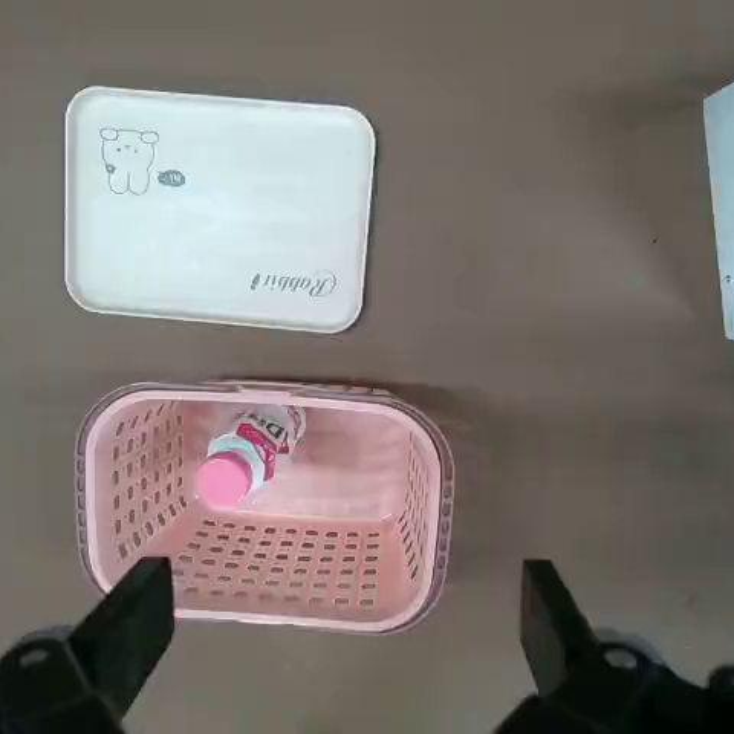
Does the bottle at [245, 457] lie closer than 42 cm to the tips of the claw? yep
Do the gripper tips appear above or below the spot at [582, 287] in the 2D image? below
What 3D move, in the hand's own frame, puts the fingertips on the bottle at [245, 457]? left: 10.0 cm, down: 4.9 cm, forward: 28.8 cm
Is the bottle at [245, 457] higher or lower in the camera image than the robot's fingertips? higher
